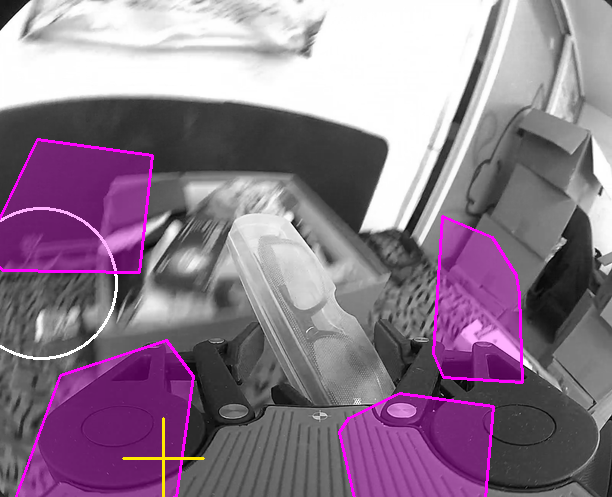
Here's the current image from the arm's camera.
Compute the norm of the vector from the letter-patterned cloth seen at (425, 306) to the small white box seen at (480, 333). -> I get 4.7 inches.
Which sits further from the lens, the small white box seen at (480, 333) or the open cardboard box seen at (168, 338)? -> The small white box is the farther one.
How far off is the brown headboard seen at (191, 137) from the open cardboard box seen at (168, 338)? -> That's roughly 11.6 inches.
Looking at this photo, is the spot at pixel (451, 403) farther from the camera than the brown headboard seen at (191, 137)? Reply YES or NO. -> NO
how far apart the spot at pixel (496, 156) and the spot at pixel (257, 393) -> Close to 45.5 inches.
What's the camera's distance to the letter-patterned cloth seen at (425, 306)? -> Its depth is about 19.8 inches.
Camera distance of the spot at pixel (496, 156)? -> Maybe 36.4 inches.
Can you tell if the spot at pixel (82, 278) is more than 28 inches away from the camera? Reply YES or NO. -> NO
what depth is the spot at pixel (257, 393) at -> 11.1 inches or so.
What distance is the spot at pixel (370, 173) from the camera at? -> It's 23.0 inches away.
